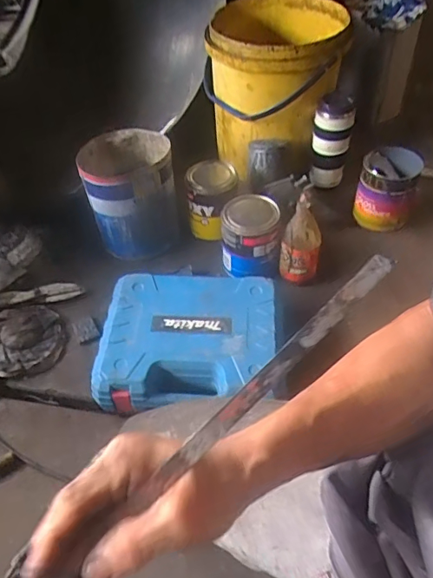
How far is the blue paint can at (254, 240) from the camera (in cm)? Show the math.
Edge pixels: (249, 194), (249, 276)
Actual size ≈ 15.0 cm
Size in the image = 276 - 194 = 82 px
Focal length ≈ 500 px
Distance from the camera = focal length × actual size / size in the image = 500 × 15.0 / 82 = 91.5 cm
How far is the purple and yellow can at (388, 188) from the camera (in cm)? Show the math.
Edge pixels: (398, 146), (373, 231)
Actual size ≈ 17.2 cm
Size in the image = √((398 - 373)² + (231 - 146)²) = 89 px
Distance from the camera = focal length × actual size / size in the image = 500 × 17.2 / 89 = 96.6 cm
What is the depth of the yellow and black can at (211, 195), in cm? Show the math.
Edge pixels: (211, 159), (211, 241)
Actual size ≈ 16.3 cm
Size in the image = 241 - 159 = 82 px
Distance from the camera = focal length × actual size / size in the image = 500 × 16.3 / 82 = 99.4 cm
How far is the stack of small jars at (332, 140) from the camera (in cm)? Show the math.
Edge pixels: (340, 92), (321, 189)
Actual size ≈ 20.1 cm
Size in the image = √((340 - 321)² + (189 - 92)²) = 99 px
Distance from the camera = focal length × actual size / size in the image = 500 × 20.1 / 99 = 101.5 cm
